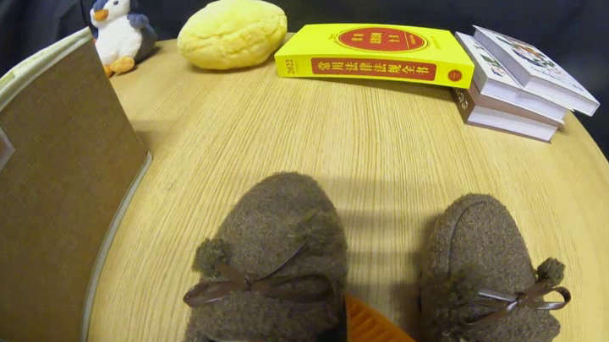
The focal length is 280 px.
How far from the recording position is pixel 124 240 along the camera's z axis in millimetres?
202

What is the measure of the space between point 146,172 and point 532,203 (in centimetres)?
40.9

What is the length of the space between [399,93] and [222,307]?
0.365 meters

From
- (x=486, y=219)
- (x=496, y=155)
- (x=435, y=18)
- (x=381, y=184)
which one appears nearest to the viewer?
(x=486, y=219)

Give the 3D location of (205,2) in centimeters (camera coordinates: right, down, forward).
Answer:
(-27.2, -50.5, 55.8)

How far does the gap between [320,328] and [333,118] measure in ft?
0.868

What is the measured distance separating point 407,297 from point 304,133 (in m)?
0.211

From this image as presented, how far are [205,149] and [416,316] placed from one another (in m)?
0.262

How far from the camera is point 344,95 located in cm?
35.1

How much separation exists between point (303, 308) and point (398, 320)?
95 millimetres

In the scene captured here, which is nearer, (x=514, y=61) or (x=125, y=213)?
(x=125, y=213)

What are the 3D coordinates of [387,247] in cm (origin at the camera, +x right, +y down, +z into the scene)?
(6.3, 6.7, 19.7)

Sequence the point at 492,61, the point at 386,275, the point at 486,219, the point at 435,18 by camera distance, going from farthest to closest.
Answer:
the point at 435,18 → the point at 492,61 → the point at 386,275 → the point at 486,219

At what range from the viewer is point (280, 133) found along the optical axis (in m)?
0.297

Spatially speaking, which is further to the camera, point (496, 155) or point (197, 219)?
point (496, 155)

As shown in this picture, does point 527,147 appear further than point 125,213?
Yes

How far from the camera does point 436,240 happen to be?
0.488 feet

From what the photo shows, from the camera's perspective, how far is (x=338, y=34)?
393 mm

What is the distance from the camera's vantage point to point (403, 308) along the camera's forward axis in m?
0.159

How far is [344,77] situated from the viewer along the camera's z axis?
382 mm

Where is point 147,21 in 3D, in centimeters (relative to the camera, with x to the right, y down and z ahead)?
(-30.8, -32.9, 38.9)

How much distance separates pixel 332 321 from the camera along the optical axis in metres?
0.100

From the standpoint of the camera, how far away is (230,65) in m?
0.374
